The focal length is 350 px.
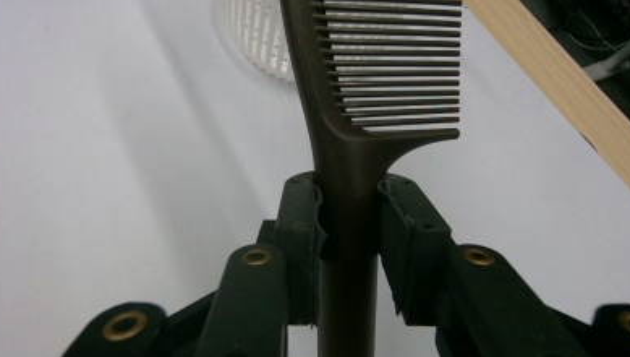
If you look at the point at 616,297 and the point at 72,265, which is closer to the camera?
the point at 72,265

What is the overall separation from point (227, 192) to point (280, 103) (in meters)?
0.07

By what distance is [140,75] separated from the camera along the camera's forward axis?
21.0 centimetres

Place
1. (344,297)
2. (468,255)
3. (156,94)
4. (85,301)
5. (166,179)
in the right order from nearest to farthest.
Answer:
(468,255)
(344,297)
(85,301)
(166,179)
(156,94)

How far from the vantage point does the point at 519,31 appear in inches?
12.96

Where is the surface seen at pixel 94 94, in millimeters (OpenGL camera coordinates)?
(-125, 47, -200)

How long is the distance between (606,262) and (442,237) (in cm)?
21.7

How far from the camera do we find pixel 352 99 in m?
0.09

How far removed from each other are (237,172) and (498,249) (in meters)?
0.16

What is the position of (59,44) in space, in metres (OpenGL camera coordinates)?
(-0.152, 0.079, -0.209)

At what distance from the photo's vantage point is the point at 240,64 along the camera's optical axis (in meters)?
0.23

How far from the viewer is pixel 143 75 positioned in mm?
211

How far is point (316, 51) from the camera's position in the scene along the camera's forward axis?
3.33 inches

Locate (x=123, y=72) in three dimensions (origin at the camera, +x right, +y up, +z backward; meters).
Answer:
(-0.113, 0.063, -0.209)

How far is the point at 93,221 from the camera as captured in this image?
171 mm

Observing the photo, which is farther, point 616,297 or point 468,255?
point 616,297

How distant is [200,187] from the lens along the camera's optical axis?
18.8cm

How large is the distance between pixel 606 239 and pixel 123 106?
30.8cm

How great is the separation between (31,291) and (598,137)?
0.40 m

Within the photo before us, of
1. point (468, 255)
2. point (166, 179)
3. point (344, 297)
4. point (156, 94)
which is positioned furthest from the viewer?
point (156, 94)

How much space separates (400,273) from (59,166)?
183 millimetres

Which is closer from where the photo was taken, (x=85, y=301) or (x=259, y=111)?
(x=85, y=301)

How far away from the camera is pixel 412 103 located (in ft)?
0.29
